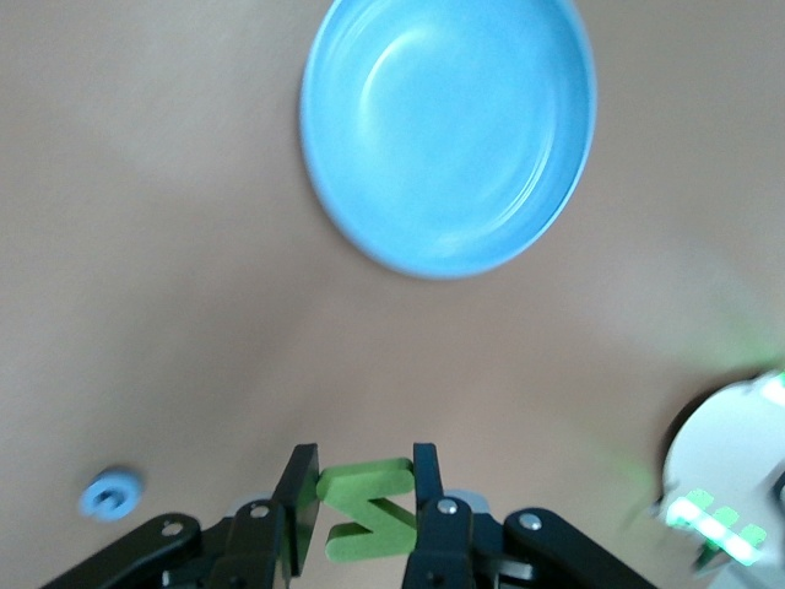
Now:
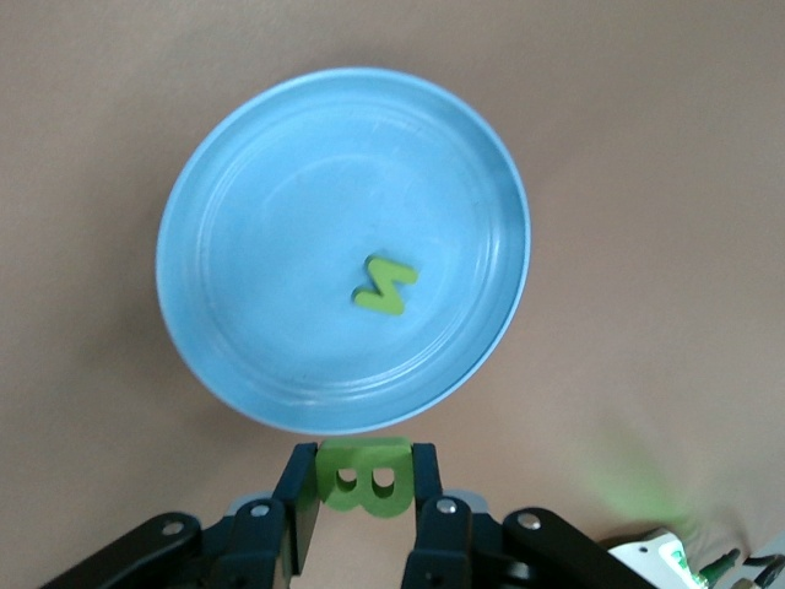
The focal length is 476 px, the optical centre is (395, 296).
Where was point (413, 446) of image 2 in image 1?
on the gripper
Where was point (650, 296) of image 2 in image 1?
[704, 126]
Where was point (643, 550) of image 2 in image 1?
[744, 393]
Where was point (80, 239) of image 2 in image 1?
[237, 124]
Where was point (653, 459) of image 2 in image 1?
[738, 296]
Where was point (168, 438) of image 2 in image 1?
[320, 302]
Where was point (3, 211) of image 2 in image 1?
[180, 107]
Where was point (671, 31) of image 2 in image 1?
out of view
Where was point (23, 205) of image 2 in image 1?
[194, 99]
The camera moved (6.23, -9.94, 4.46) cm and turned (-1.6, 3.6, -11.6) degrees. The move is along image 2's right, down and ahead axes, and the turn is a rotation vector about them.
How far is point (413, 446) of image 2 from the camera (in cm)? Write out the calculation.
In image 1: it moves with the camera, so can't triangulate
Depth ~ 15.1 cm
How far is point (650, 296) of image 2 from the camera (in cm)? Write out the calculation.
In image 1: (704, 126)
Lens distortion: small
With the camera's turn undone = (704, 126) rotated by (1.6, -3.6, 11.6) degrees = (693, 179)
Disparity in y = 179 - 296 = -117 px
Pixels from centre = 179 - 296 = -117 px
Depth = (focal length * move down - pixels from centre * move ahead) / disparity = (476 * (-9.94) - (-117) * 4.46) / (-117) = (-4731.44 - (-521.82)) / (-117) = -4209.62 / (-117) = 36.0 cm
